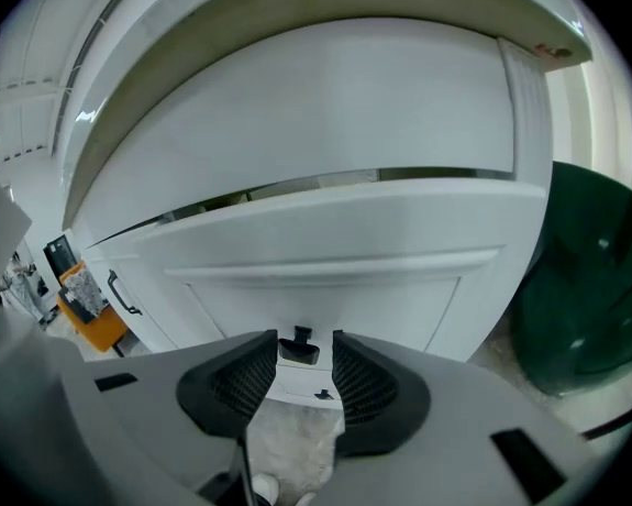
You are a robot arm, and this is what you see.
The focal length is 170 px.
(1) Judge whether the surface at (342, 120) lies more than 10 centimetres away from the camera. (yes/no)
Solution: No.
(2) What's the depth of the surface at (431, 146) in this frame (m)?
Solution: Depth: 0.067 metres.
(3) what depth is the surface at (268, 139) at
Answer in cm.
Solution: I'd estimate 7.8 centimetres.
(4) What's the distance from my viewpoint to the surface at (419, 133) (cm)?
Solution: It's about 6.5 centimetres away.
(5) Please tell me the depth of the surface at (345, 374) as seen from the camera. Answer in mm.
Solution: I'd estimate 90 millimetres.
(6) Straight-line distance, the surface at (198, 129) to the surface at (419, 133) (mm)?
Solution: It's about 130 millimetres.
